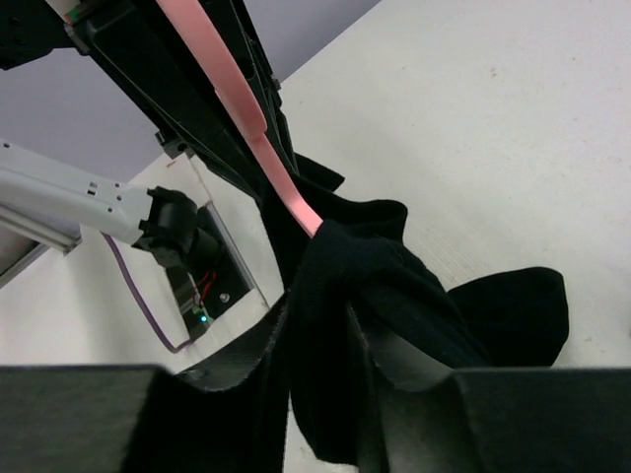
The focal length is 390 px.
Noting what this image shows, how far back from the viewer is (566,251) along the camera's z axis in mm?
422

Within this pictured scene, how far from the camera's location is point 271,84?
0.622ft

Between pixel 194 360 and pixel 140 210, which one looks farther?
pixel 194 360

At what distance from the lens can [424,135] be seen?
0.559 m

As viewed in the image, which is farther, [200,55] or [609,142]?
[609,142]

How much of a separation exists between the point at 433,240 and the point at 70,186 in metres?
0.427

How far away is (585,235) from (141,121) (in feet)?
2.357

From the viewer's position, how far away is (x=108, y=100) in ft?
2.150

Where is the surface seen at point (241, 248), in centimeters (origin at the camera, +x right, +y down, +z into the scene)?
(-12.8, 1.0, 60.4)

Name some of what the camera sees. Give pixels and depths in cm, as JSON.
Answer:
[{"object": "t-shirt", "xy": [394, 285], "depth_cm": 13.8}]

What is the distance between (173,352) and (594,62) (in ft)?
2.308

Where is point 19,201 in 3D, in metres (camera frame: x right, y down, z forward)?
(-0.327, -0.044, 0.411)

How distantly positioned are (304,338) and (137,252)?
65.1cm

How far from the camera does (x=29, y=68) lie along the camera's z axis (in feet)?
1.872

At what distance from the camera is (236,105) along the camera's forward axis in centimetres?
10.3

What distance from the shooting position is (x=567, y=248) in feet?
1.386

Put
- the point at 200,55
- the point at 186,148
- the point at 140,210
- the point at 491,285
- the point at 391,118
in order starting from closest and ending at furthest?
the point at 200,55 < the point at 186,148 < the point at 491,285 < the point at 140,210 < the point at 391,118

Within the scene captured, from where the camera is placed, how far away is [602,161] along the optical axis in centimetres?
44.7
